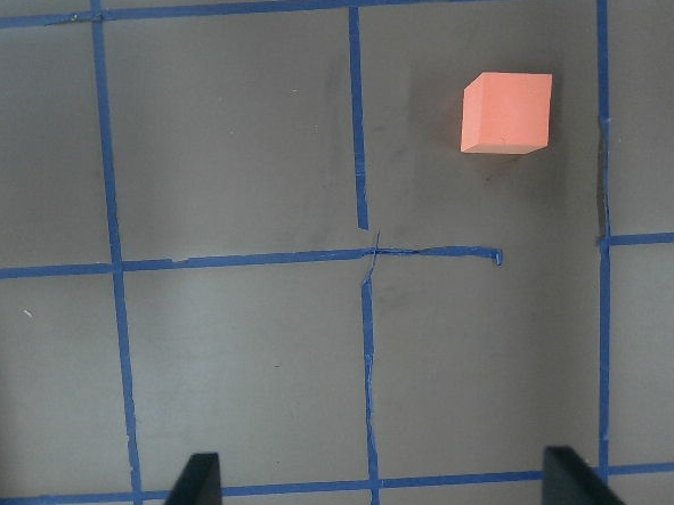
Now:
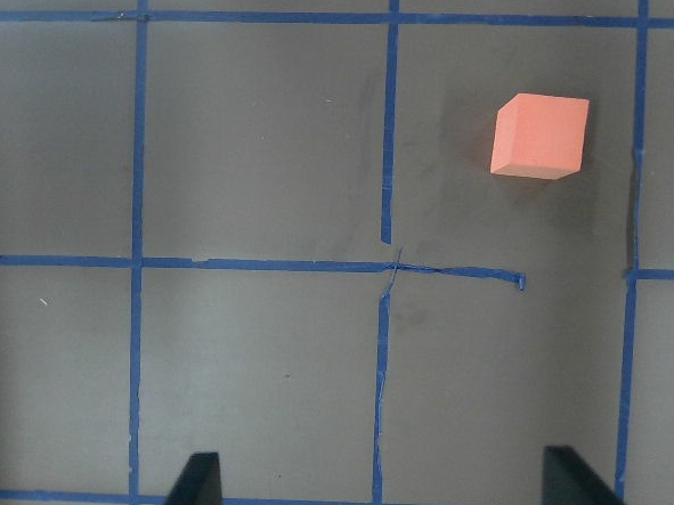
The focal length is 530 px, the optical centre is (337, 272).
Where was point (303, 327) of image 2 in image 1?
[289, 318]
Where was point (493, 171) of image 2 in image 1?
[463, 150]
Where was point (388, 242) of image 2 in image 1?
[365, 228]
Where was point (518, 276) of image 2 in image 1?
[495, 252]
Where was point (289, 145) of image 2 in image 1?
[258, 138]
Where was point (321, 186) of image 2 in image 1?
[294, 177]
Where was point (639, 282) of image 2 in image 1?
[612, 248]
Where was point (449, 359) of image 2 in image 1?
[433, 337]
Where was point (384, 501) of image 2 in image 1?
[381, 476]
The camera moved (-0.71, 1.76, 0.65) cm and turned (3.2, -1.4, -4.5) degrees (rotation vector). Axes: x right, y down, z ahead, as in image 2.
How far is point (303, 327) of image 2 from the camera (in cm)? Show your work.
In image 1: (289, 318)
Lens distortion: small
Without the rotation = (289, 318) rotated by (-3.2, 1.4, 4.5) degrees = (297, 344)
Disparity in y = 344 - 327 = 17 px
Pixels from centre = 344 - 272 = 72 px
Depth = (focal length × move down - pixels from centre × move ahead) / disparity = (530 × 1.76 - 72 × 0.65) / 17 = (932.8 - 46.8) / 17 = 886 / 17 = 52.1 cm
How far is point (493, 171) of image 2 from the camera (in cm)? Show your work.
In image 1: (463, 150)
Lens distortion: small
Without the rotation = (463, 150) rotated by (-3.2, 1.4, 4.5) degrees = (483, 191)
Disparity in y = 191 - 171 = 20 px
Pixels from centre = 191 - 272 = -81 px
Depth = (focal length × move down - pixels from centre × move ahead) / disparity = (530 × 1.76 - (-81) × 0.65) / 20 = (932.8 - (-52.65)) / 20 = 985.45 / 20 = 49.3 cm
